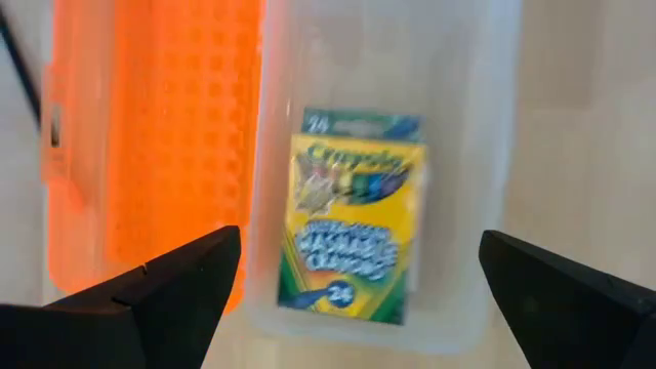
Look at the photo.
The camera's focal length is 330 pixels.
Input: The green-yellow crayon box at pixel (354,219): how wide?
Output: around 2.7 in
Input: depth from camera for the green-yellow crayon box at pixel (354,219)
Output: around 6.9 in
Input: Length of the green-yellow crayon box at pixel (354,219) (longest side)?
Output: around 4.8 in
